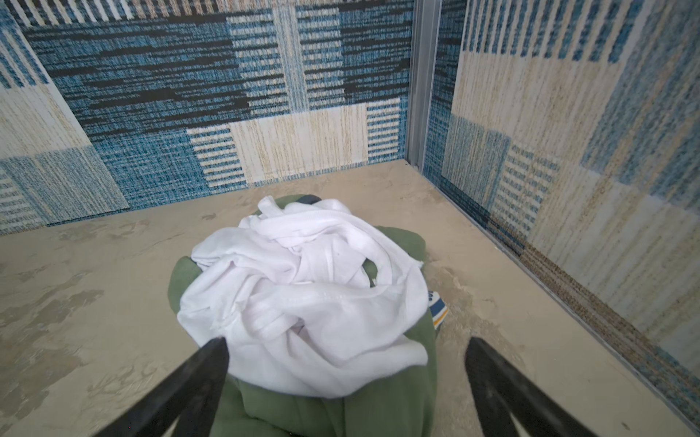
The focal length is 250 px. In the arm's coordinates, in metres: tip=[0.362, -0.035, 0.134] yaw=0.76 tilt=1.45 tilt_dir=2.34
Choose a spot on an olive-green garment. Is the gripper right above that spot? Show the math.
Olive-green garment: at (378, 408)
Where the gripper would land: (353, 426)
Error right in the image ≈ 0.014 m
Error up in the image ≈ 0.007 m
Image right, in the arm's axes = (cos(yaw), sin(yaw)) = (cos(0.76), sin(0.76)) = (0.725, 0.689)
Image up, in the arm's axes = (-sin(yaw), cos(yaw)) = (-0.689, 0.725)
Move = error right × image right + error up × image up = 0.014 × (0.725, 0.689) + 0.007 × (-0.689, 0.725) = (0.005, 0.015) m
Goal = tip + move = (0.362, -0.035) + (0.005, 0.015) = (0.367, -0.020) m
Distance to move = √(0.005² + 0.015²) = 0.016 m
Lined up (within 0.02 m)? 0.016 < 0.02, so yes
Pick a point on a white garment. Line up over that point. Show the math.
White garment: at (303, 295)
Where the gripper would land: (353, 426)
Error right in the image ≈ -0.028 m
Error up in the image ≈ 0.055 m
Image right, in the arm's axes = (cos(yaw), sin(yaw)) = (cos(0.76), sin(0.76)) = (0.725, 0.689)
Image up, in the arm's axes = (-sin(yaw), cos(yaw)) = (-0.689, 0.725)
Move = error right × image right + error up × image up = -0.028 × (0.725, 0.689) + 0.055 × (-0.689, 0.725) = (-0.058, 0.021) m
Goal = tip + move = (0.362, -0.035) + (-0.058, 0.021) = (0.304, -0.014) m
Distance to move = √((-0.058)² + 0.021²) = 0.062 m
Already lined up (within 0.02 m)? 0.062 ≥ 0.02, so no
